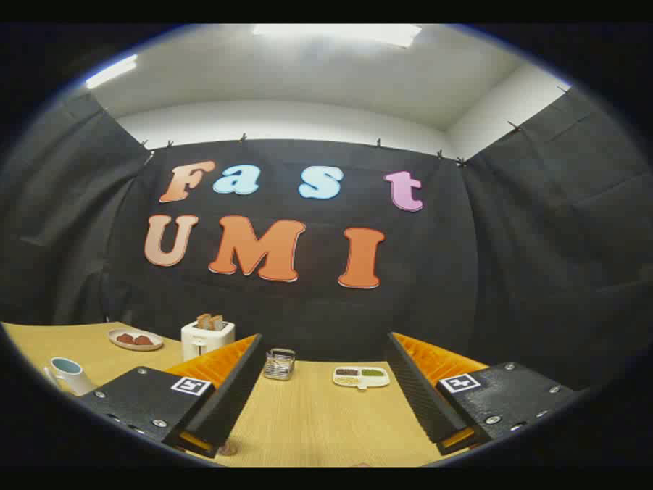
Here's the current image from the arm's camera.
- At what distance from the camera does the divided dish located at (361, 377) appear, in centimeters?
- Close to 60.4 centimeters.
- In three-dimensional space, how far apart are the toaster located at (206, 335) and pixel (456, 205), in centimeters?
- Close to 114.6 centimeters.
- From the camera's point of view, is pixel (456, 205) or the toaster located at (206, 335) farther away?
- The more distant is pixel (456, 205).
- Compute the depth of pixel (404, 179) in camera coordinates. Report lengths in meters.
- Approximately 1.051 meters.
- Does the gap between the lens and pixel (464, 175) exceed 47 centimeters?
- Yep
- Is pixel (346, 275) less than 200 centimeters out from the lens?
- Yep
